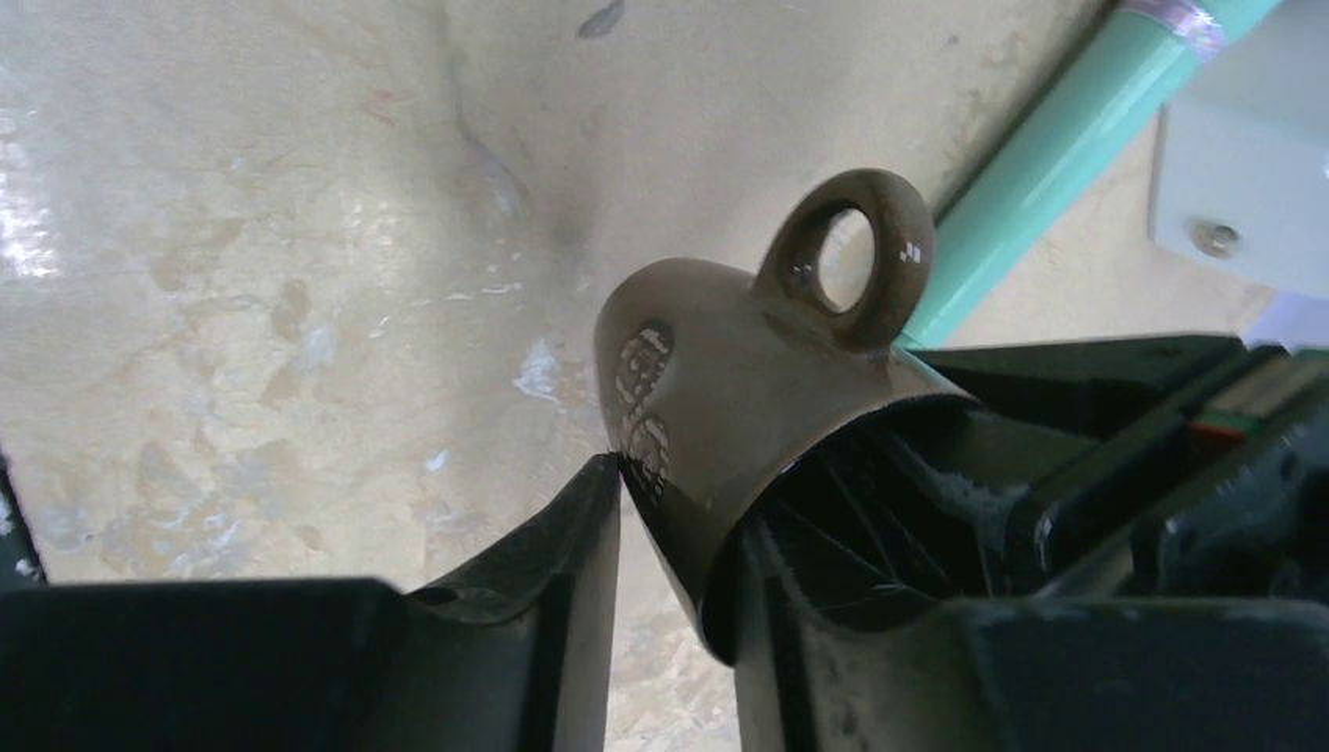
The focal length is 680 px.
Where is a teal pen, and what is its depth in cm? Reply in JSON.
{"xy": [1165, 35], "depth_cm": 22.4}
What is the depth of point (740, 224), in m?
0.234
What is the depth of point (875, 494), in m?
0.114
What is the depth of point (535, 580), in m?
0.079
